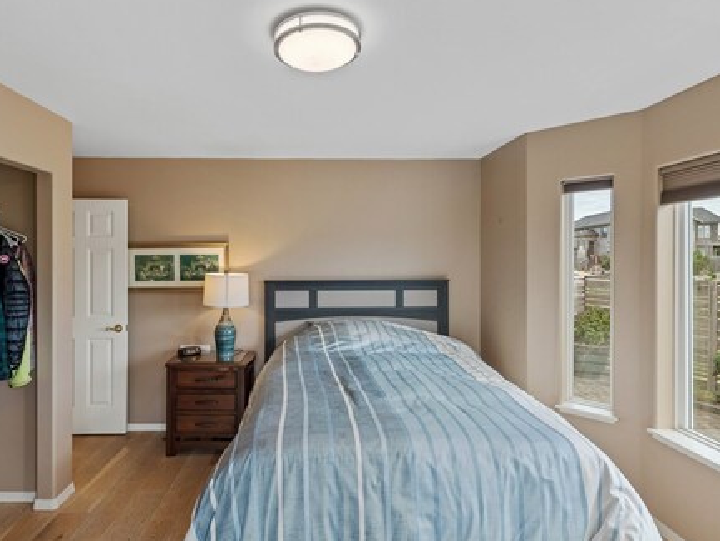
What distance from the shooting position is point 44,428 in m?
2.31

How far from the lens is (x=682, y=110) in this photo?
2385 mm

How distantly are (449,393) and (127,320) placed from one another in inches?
103

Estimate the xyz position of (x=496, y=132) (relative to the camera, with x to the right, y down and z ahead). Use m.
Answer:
(0.91, -0.95, 3.00)

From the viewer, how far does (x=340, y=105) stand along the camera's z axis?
2.39 metres

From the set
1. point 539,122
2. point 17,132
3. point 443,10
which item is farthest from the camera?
point 539,122

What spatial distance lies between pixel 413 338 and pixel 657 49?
2102 millimetres

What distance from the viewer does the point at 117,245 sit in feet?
10.7

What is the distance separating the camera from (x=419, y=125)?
110 inches

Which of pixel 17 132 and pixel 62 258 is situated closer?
pixel 17 132

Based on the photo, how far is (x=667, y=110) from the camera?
247cm

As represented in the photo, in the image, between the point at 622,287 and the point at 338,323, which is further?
the point at 338,323

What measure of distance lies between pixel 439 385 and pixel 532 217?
1403mm

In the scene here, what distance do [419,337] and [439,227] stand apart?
103cm

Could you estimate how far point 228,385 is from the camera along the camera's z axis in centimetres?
308

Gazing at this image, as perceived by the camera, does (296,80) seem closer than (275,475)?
No

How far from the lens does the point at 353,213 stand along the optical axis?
363 cm

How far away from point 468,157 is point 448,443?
2615mm

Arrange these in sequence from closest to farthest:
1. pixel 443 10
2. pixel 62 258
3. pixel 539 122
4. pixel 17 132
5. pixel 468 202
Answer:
1. pixel 443 10
2. pixel 17 132
3. pixel 62 258
4. pixel 539 122
5. pixel 468 202

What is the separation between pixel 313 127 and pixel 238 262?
4.49 feet

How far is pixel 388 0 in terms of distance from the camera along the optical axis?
141cm

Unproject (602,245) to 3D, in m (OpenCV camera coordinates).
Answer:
(1.53, -0.16, 2.90)

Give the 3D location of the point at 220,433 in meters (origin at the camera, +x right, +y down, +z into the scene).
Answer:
(-1.06, 1.21, 3.06)
